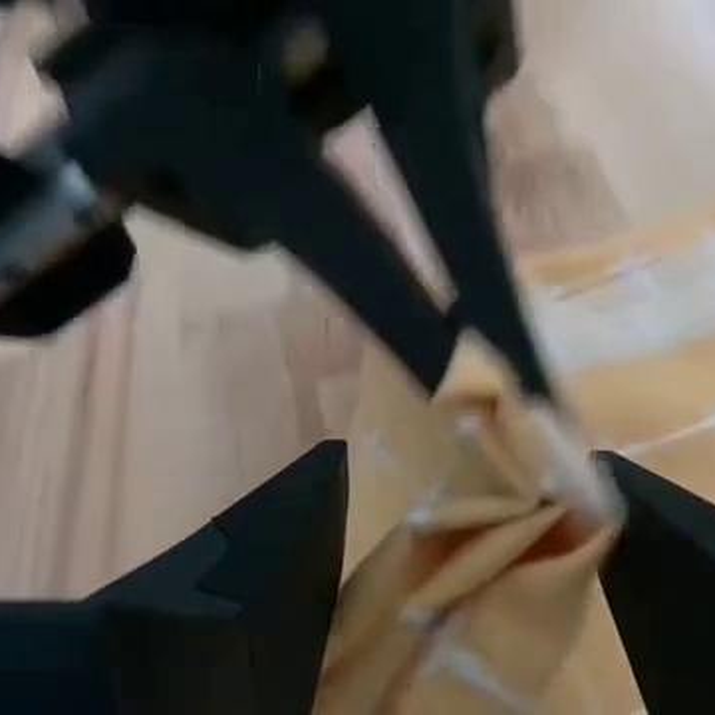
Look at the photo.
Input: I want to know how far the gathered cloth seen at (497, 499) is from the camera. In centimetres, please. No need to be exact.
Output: Close to 9 cm.
